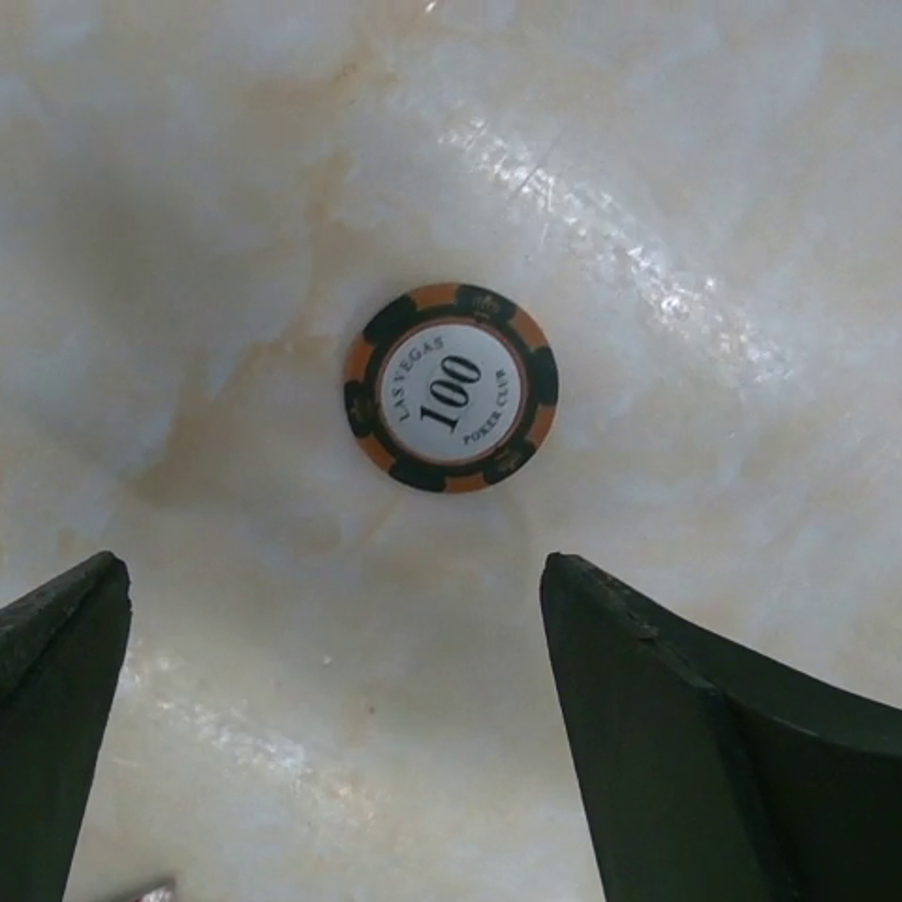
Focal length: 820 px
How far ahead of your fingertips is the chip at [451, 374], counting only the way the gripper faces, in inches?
~1.2 inches
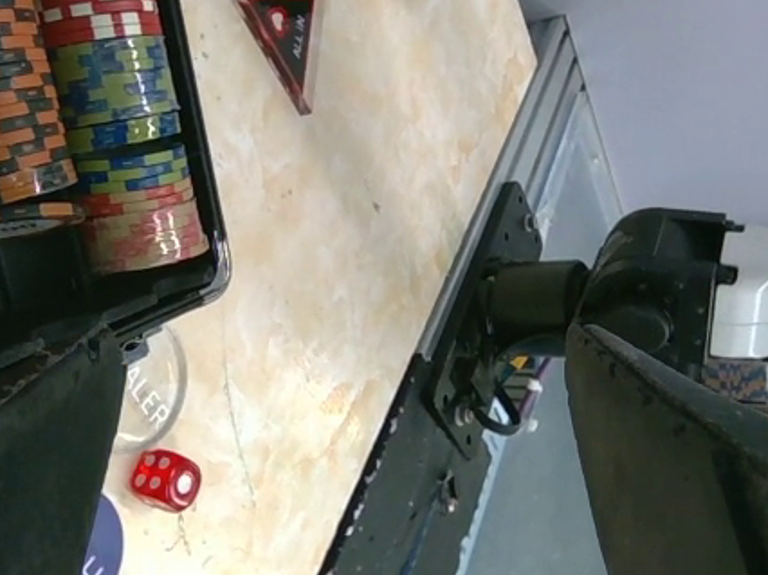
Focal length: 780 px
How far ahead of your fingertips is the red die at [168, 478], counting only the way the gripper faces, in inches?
~1.2 inches
